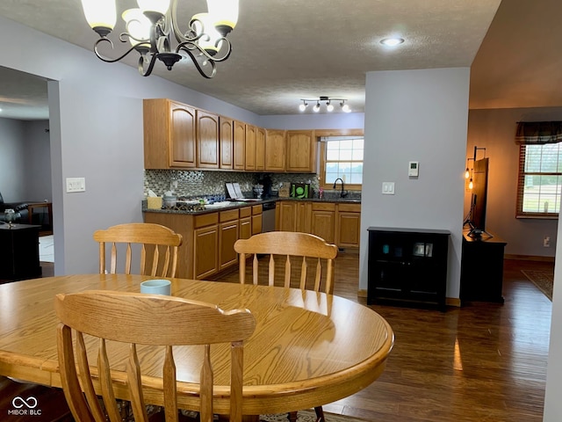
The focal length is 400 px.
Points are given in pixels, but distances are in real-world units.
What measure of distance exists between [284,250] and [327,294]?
31cm

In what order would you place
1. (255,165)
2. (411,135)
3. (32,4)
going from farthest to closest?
(255,165), (411,135), (32,4)

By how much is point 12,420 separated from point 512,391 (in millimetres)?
2472

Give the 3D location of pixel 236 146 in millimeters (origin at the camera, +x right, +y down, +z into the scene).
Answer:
(-625, -910, 5609)

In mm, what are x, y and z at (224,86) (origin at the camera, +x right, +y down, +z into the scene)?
(-682, -1497, 4793)

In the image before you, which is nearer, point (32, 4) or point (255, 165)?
point (32, 4)

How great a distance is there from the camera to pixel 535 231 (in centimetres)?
616

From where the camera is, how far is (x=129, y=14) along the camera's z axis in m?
1.76

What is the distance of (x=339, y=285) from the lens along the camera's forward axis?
4.59 m

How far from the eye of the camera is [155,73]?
13.6 feet

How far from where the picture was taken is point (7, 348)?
1.14 meters

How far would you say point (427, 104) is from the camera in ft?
12.7

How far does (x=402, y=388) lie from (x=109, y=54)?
348cm

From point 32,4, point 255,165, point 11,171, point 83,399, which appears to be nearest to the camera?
point 83,399

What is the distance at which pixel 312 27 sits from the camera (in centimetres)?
279

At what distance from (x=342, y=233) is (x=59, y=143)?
4.34 meters

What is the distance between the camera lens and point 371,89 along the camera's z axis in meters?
3.98

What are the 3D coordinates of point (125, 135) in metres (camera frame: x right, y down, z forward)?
(-1.53, -0.74, 3.90)

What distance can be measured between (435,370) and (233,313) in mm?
2217

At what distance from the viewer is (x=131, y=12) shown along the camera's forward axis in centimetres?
175

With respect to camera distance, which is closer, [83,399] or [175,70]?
[83,399]

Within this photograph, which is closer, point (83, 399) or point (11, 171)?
point (83, 399)

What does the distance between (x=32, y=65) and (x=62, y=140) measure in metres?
0.57
